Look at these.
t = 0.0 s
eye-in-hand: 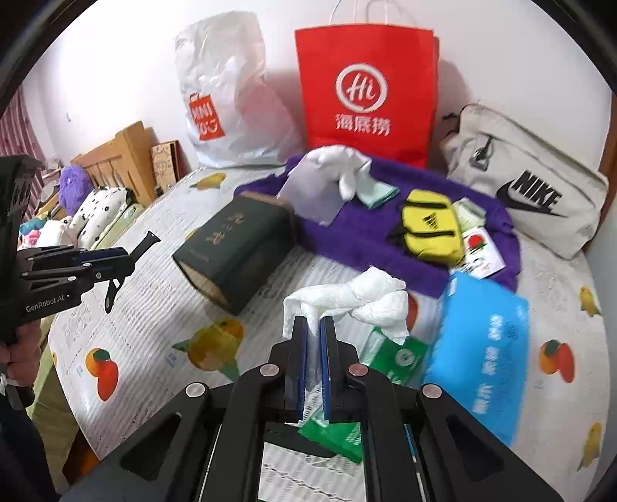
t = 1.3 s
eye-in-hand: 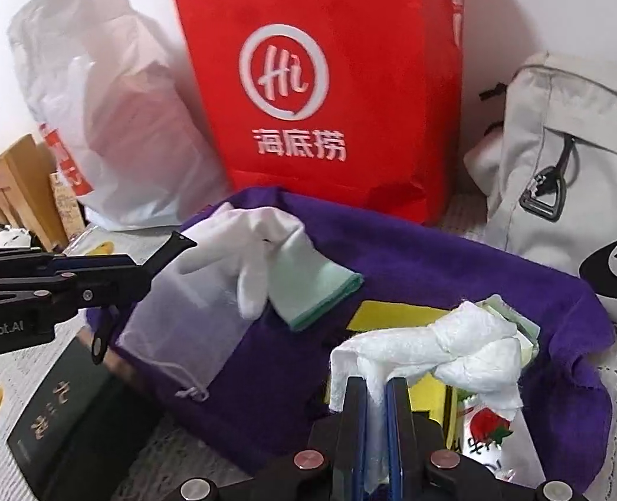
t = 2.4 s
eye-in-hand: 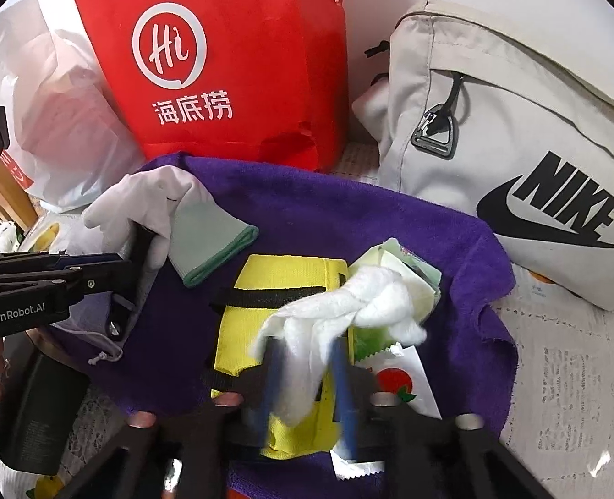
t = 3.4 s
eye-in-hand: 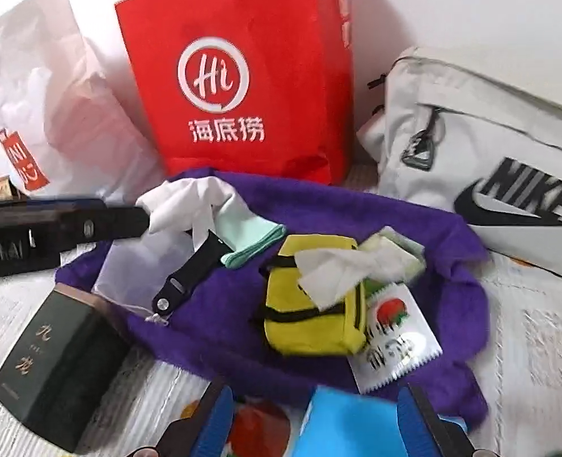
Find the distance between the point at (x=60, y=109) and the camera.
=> Approximately 34.3cm
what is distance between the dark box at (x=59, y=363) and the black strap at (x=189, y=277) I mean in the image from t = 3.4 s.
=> Approximately 14.4cm
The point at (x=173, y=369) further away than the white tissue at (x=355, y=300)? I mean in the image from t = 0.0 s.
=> Yes
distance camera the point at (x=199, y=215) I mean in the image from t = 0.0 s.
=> Approximately 35.7cm
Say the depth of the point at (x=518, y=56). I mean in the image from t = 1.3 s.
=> Approximately 27.4cm
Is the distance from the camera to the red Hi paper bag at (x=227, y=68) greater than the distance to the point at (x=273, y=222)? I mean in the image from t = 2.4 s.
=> No
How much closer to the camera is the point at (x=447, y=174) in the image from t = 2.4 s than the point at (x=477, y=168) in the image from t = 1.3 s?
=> 10.1cm
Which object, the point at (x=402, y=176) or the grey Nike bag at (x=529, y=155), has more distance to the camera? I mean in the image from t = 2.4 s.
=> The point at (x=402, y=176)
